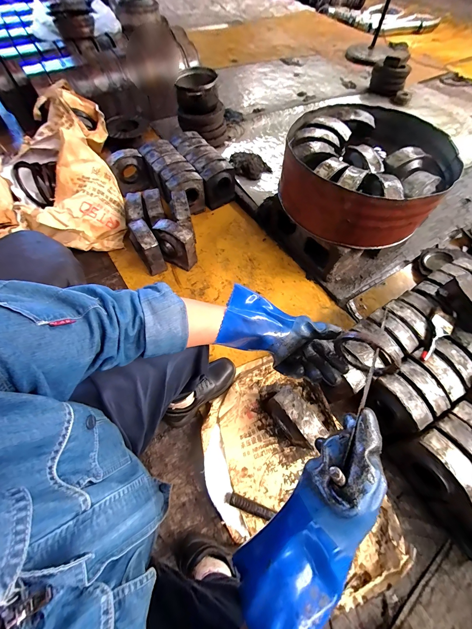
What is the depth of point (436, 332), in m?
0.76
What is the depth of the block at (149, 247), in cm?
110.0
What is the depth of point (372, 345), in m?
0.36
